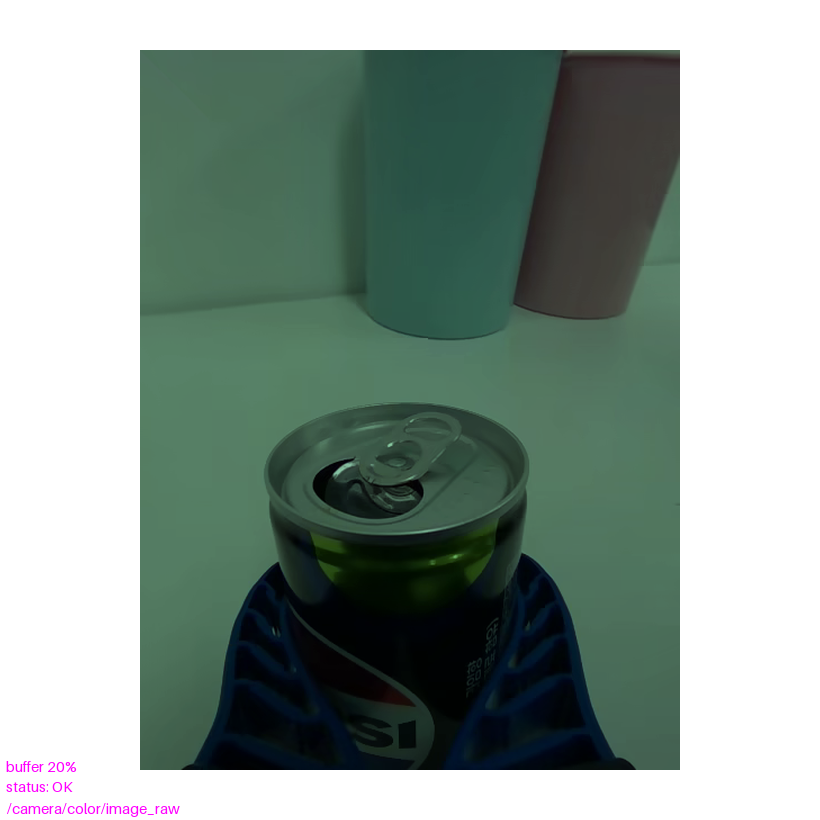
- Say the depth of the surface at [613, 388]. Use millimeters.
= 341
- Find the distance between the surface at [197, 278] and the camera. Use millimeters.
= 437
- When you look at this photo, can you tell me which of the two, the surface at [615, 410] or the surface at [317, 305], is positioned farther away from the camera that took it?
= surface at [317, 305]
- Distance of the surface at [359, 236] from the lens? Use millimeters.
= 479
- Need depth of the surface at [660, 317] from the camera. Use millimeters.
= 486
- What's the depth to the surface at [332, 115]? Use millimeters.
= 411
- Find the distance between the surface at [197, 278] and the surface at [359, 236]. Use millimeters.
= 172
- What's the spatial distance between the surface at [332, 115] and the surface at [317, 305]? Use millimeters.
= 177
